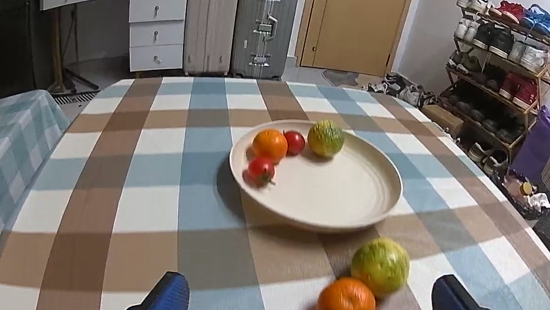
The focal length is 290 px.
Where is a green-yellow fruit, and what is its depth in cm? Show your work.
Position in the image: (326, 137)
Endpoints: (312, 126), (338, 151)
Size in pixels = sqrt((338 - 312)^2 + (151 - 126)^2) = 36 px
Physical size ≈ 4.5 cm
Distance = focal length * physical size / size in pixels = 290 * 4.5 / 36 = 36.2 cm
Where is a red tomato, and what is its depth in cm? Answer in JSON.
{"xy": [294, 139], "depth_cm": 35.9}
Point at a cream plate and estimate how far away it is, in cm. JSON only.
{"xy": [350, 191], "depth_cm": 33.7}
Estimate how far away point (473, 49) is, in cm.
146.6
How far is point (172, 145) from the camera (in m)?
0.344
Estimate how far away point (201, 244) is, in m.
0.240
